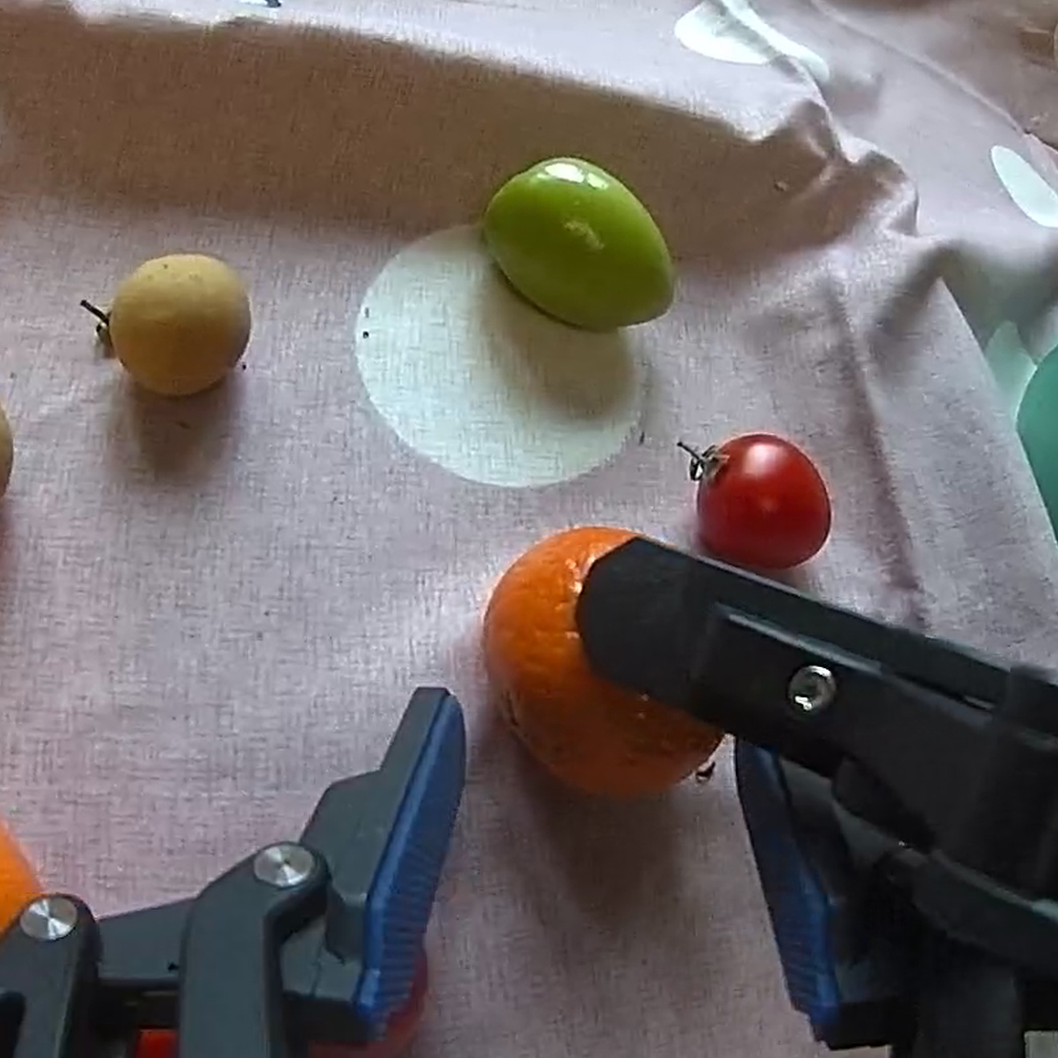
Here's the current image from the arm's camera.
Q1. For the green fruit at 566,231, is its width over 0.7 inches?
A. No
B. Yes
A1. B

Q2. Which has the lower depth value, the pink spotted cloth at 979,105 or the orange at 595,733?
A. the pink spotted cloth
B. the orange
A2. B

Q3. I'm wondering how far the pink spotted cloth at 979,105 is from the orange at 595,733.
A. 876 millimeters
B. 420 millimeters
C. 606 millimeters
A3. B

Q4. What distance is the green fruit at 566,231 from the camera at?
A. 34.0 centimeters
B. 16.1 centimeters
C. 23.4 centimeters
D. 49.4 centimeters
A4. B

